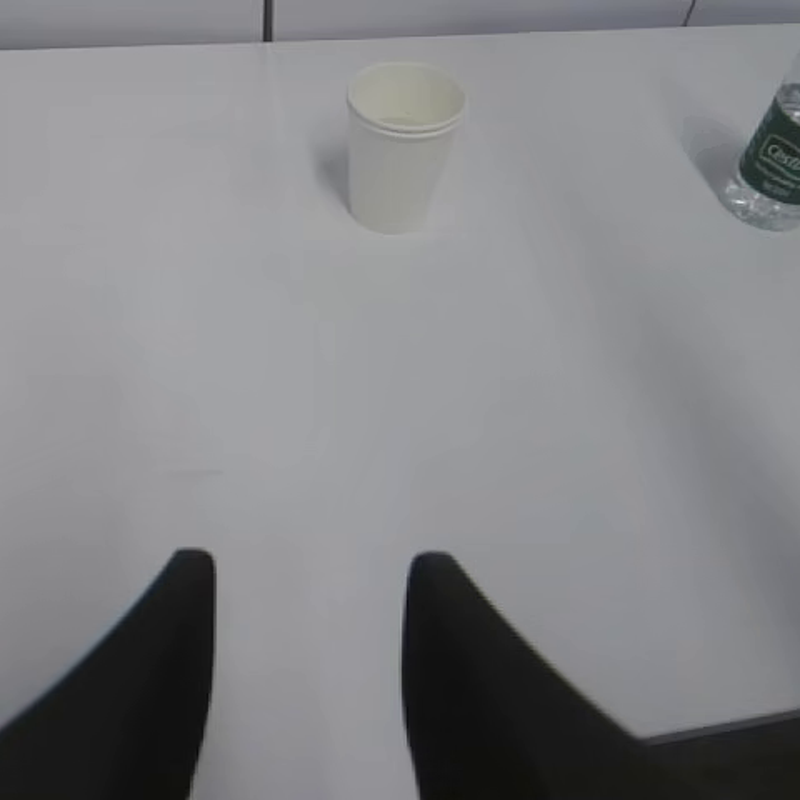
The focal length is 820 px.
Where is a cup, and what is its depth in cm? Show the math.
Pixel: (405, 107)
Edge pixels: (405, 64), (405, 230)
Apparent size = 230 - 64 = 166 px
True size: about 10.2 cm
Distance = focal length * true size / apparent size = 820 * 10.2 / 166 = 50.4 cm
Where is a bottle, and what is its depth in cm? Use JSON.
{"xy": [787, 167], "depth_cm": 52.5}
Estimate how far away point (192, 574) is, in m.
0.11
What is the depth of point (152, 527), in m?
0.39
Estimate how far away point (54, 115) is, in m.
0.61
